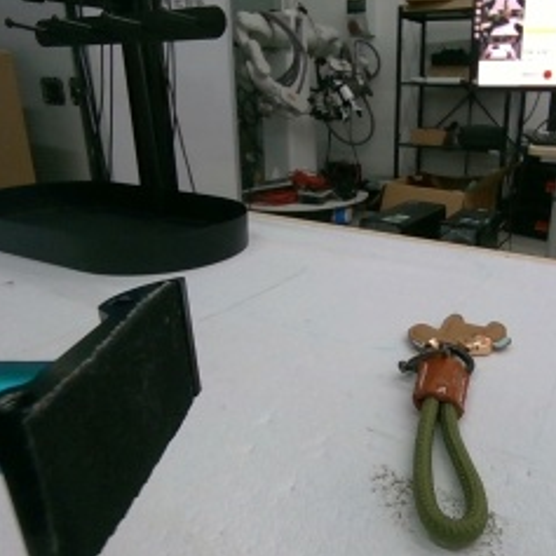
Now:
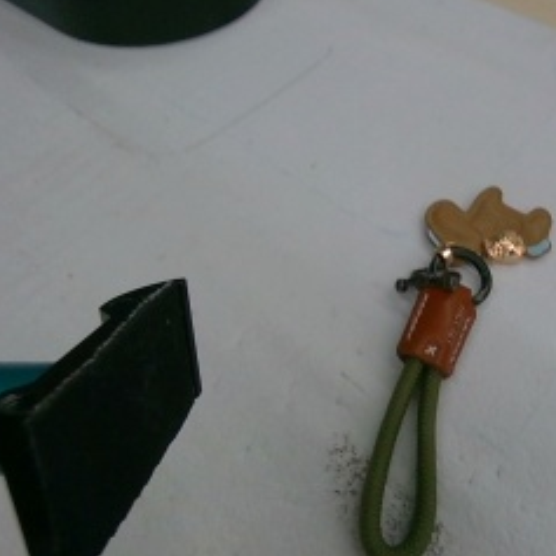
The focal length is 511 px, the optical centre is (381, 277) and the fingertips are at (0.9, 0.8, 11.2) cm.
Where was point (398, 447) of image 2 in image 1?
[435, 457]
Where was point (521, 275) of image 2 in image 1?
[494, 360]
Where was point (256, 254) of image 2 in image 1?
[273, 369]
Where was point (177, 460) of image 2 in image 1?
[223, 503]
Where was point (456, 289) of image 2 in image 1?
[450, 355]
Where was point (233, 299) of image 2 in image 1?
[257, 395]
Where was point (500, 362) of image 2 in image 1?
[500, 406]
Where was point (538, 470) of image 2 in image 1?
out of view
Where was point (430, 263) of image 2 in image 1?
[422, 349]
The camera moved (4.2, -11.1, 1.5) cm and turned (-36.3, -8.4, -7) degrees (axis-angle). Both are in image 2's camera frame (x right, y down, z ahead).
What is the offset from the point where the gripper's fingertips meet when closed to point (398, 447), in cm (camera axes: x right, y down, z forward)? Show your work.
Match in image 1: (435, 457)
Lens distortion: small
Without the rotation = (435, 457) rotated by (36.3, 8.4, 7) degrees = (511, 133)
Parallax in y = 133 − 447 = -314 px
Pixels from centre = 133 − 277 = -144 px
Depth = (focal length × move down − pixels from centre × move ahead) ÷ parallax = (511 × (-11.1) − (-144) × 1.5) ÷ (-314) = (-5672.1 − (-216)) ÷ (-314) = -5456.1 ÷ (-314) = 17.4 cm
Right of the camera = (x − centre x) × depth ÷ focal length = (398 − 381) × 17.4 ÷ 511 = 0.6 cm
Down from the camera = (y − centre y) × depth ÷ focal length = (447 − 277) × 17.4 ÷ 511 = 5.8 cm
Offset = (right, down, depth) − fingertips = (0.6, 5.8, 17.4) − (0.9, 0.8, 11.2) = (-0.3, 5.0, 6.2) cm
Between the fingers? no
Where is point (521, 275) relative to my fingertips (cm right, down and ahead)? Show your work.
Match in image 1: (494, 360)
Lens distortion: small
Without the rotation = (494, 360) rotated by (36.3, 8.4, 7) degrees = (604, 34)
Parallax in y = 34 − 275 = -241 px
Pixels from centre = 34 − 277 = -243 px
Depth = (focal length × move down − pixels from centre × move ahead) ÷ parallax = (511 × (-11.1) − (-243) × 1.5) ÷ (-241) = (-5672.1 − (-364.5)) ÷ (-241) = -5307.6 ÷ (-241) = 22.0 cm
Right of the camera = (x − centre x) × depth ÷ focal length = (521 − 381) × 22.0 ÷ 511 = 6.0 cm
Down from the camera = (y − centre y) × depth ÷ focal length = (275 − 277) × 22.0 ÷ 511 = -0.1 cm
Offset = (right, down, depth) − fingertips = (6.0, -0.1, 22.0) − (0.9, 0.8, 11.2) = (5.1, -0.9, 10.8) cm
Between the fingers? no
